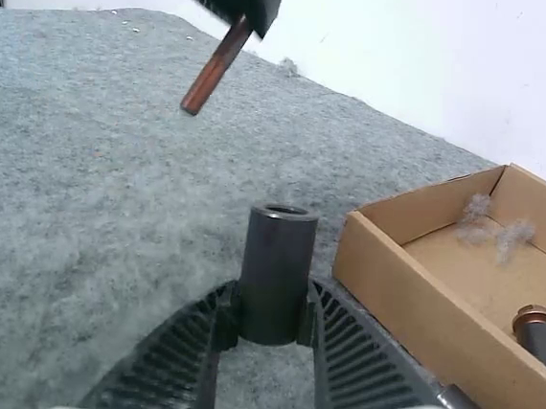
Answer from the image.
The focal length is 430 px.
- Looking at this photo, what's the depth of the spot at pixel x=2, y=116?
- 32.0 centimetres
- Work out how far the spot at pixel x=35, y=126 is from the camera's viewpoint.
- 31.8 centimetres
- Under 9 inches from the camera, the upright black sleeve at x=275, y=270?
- Yes
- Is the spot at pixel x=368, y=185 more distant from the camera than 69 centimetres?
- No
